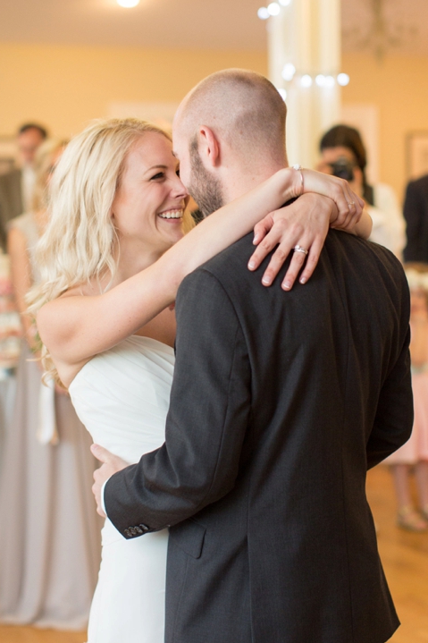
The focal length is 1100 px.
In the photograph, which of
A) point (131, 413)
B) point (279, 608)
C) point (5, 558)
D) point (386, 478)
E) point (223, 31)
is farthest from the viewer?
point (223, 31)

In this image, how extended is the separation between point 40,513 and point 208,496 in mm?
2743

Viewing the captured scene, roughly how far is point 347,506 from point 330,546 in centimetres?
6

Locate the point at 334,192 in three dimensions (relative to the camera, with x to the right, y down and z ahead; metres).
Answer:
(0.17, -0.18, 1.54)

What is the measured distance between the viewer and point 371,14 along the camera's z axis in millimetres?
9371

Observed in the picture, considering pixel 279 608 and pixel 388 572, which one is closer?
pixel 279 608

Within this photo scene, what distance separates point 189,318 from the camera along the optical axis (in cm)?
137

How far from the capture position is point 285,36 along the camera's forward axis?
4544 millimetres

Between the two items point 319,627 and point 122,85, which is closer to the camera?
point 319,627

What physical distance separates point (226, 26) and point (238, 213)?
8.72 meters

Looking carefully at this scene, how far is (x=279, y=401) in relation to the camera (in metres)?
1.41

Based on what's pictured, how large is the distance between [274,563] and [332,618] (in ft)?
0.41

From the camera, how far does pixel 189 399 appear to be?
4.52 ft

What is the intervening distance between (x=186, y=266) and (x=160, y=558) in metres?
0.46

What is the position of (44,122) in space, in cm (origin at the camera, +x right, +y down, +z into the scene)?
(-158, -185, 1018)

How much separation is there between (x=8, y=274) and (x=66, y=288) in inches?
122

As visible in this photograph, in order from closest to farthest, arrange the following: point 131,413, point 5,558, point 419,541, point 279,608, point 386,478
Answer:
1. point 279,608
2. point 131,413
3. point 5,558
4. point 419,541
5. point 386,478

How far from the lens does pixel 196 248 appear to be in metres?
1.50

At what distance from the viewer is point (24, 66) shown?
33.3ft

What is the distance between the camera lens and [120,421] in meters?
1.69

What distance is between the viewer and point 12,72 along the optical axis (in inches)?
398

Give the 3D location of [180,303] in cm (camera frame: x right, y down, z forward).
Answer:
(-4, -2, 138)

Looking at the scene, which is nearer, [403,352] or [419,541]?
[403,352]
